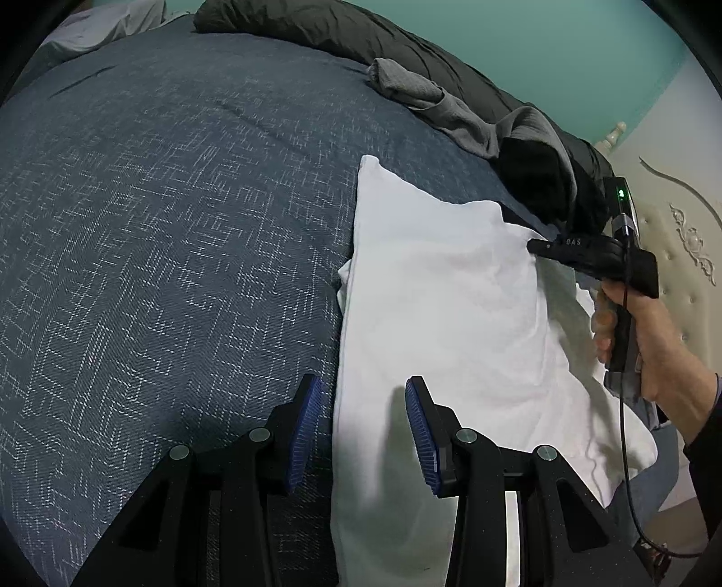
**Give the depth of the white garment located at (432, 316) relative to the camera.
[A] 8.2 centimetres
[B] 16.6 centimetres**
B

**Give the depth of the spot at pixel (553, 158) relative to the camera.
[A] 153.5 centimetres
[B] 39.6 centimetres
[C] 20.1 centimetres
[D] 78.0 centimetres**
B

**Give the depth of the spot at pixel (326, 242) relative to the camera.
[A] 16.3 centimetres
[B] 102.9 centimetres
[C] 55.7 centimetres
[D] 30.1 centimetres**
A

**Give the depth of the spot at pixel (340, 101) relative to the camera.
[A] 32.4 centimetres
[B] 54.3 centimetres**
A

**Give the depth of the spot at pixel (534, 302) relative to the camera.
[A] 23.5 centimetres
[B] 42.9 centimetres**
A

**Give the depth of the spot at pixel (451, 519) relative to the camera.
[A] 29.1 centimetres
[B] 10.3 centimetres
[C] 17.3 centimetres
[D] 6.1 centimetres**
B

